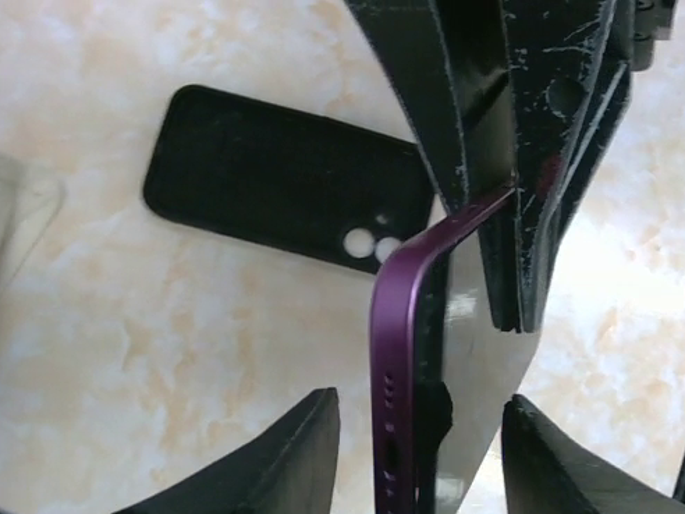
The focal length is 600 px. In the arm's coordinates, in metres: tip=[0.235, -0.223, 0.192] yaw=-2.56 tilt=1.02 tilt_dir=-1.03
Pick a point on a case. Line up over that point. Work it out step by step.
Case: pixel (273, 174)
Spot straight below the gripper: (414, 409)
Error right in the picture ≈ -0.067 m
Error up in the picture ≈ 0.130 m
Picture right, in the arm's axes = (cos(yaw), sin(yaw)) = (cos(-2.56), sin(-2.56)) = (-0.836, -0.549)
Picture up, in the arm's axes = (-sin(yaw), cos(yaw)) = (0.549, -0.836)
Move = error right × picture right + error up × picture up = -0.067 × (-0.836, -0.549) + 0.130 × (0.549, -0.836) = (0.127, -0.072) m
New position = tip + move = (0.235, -0.223) + (0.127, -0.072) = (0.362, -0.295) m
Distance to move = √(0.127² + (-0.072)²) = 0.146 m
Lined up before moving (within 0.02 m)? 0.146 ≥ 0.02, so no
